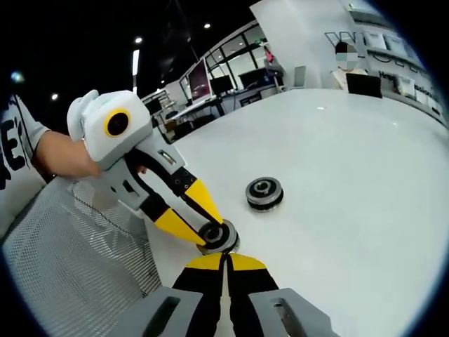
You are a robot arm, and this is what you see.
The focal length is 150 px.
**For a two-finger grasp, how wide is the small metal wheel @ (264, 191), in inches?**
1.6 in

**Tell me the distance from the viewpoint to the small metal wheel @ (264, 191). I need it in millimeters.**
157 mm

